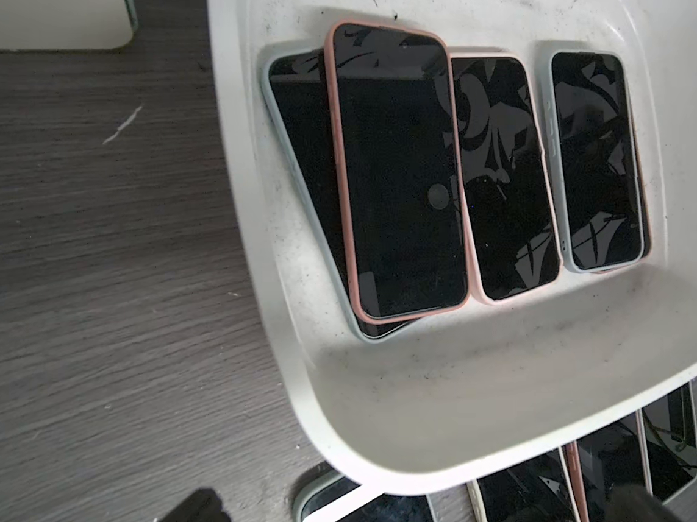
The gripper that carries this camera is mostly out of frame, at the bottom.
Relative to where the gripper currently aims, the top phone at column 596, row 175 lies 14 centimeters to the right and 2 centimeters up.
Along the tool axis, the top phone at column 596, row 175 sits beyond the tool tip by 24 centimeters.
